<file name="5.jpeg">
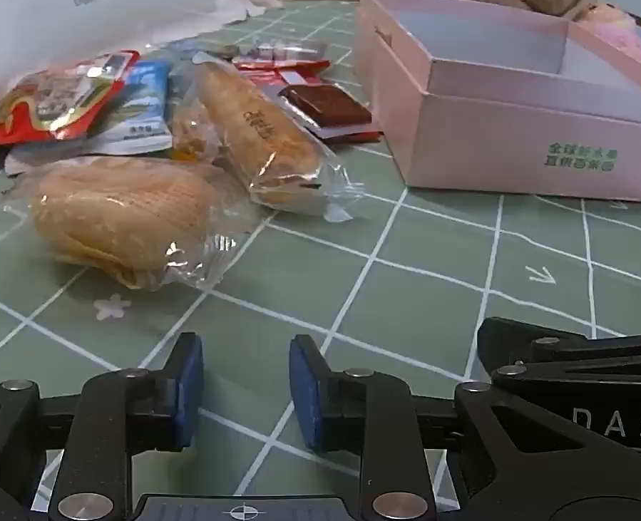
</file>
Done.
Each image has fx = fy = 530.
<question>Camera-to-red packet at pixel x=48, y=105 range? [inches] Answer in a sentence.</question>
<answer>Seen from the camera, the red packet at pixel x=48, y=105 lies at a depth of 10.0 inches.</answer>
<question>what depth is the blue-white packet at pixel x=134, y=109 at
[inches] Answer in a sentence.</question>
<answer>The camera sees the blue-white packet at pixel x=134, y=109 at a depth of 10.7 inches.</answer>
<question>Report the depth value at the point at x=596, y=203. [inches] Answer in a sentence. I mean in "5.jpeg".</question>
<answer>From the lens, the point at x=596, y=203 is about 11.2 inches away.</answer>
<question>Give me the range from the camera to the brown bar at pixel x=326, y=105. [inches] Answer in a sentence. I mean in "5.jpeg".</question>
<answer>As far as I can tell, the brown bar at pixel x=326, y=105 is 12.3 inches from the camera.</answer>
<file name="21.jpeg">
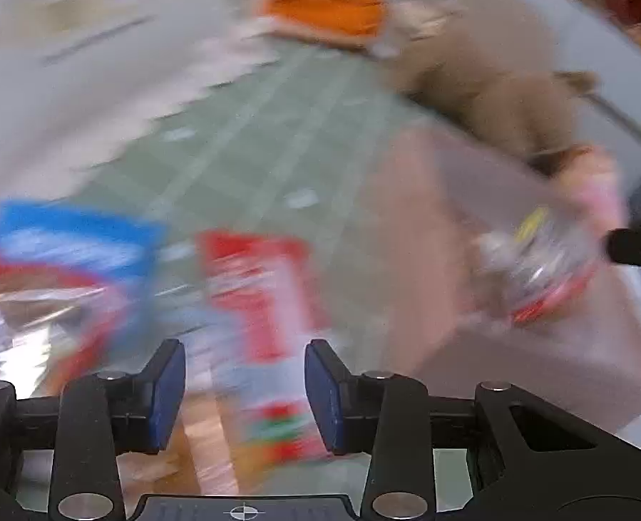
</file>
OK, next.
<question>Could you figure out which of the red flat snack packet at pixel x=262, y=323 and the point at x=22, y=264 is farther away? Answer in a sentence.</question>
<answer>Seen from the camera, of the red flat snack packet at pixel x=262, y=323 and the point at x=22, y=264 the further one is the red flat snack packet at pixel x=262, y=323.</answer>
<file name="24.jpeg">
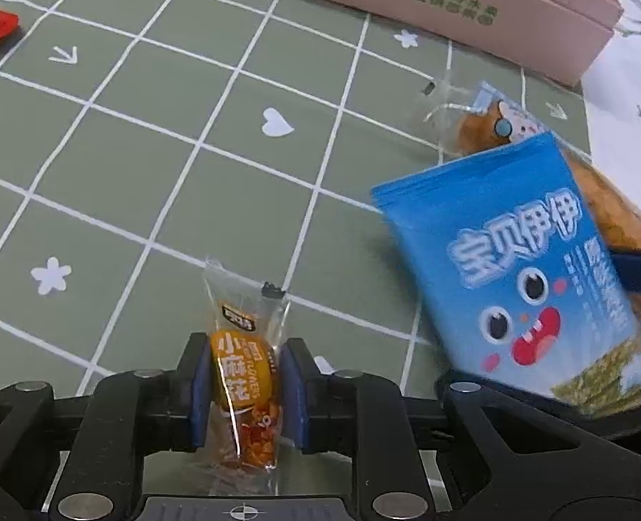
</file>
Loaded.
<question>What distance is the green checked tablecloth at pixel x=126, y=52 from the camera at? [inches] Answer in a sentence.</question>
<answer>From the lens, the green checked tablecloth at pixel x=126, y=52 is about 8.5 inches away.</answer>
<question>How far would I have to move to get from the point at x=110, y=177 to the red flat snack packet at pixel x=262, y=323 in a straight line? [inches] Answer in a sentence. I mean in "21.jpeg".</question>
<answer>From the point at x=110, y=177 to the red flat snack packet at pixel x=262, y=323 it is 5.2 inches.</answer>
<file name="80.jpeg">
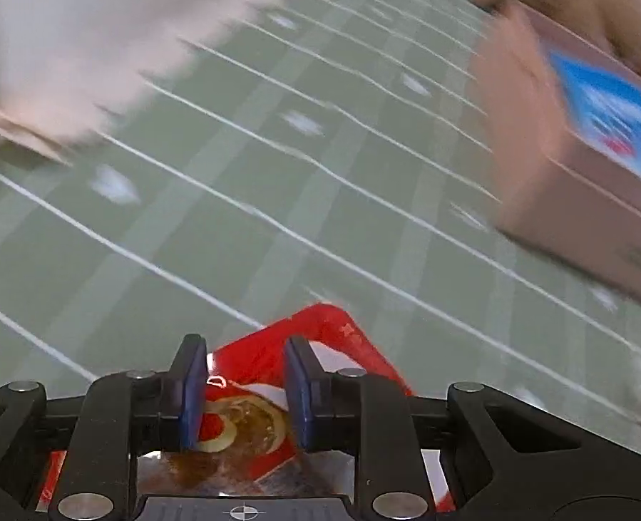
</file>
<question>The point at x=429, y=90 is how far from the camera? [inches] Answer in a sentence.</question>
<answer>From the lens, the point at x=429, y=90 is about 13.6 inches away.</answer>
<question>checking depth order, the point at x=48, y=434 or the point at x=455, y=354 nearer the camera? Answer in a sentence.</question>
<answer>For the point at x=48, y=434 versus the point at x=455, y=354, closer to the camera is the point at x=48, y=434.</answer>
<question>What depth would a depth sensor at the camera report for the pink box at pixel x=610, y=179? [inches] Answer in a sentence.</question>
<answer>The pink box at pixel x=610, y=179 lies at roughly 9.5 inches from the camera.</answer>
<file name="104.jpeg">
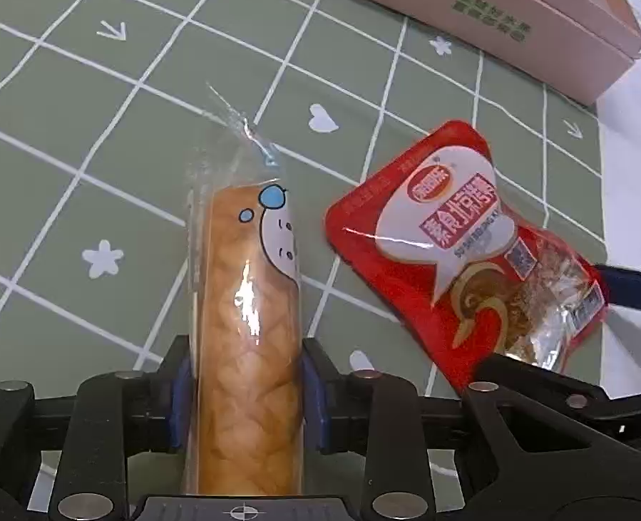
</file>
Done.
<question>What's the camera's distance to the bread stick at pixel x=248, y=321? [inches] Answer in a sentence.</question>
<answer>As far as I can tell, the bread stick at pixel x=248, y=321 is 5.2 inches from the camera.</answer>
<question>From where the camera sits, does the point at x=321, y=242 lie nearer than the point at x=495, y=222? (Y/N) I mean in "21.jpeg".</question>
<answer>Y</answer>
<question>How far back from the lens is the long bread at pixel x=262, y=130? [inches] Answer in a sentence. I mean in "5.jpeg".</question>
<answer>The distance from the camera to the long bread at pixel x=262, y=130 comes out to 9.5 inches.</answer>
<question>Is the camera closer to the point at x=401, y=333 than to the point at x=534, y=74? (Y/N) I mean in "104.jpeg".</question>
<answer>Y</answer>
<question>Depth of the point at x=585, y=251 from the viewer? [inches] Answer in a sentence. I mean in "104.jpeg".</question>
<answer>Seen from the camera, the point at x=585, y=251 lies at a depth of 10.3 inches.</answer>
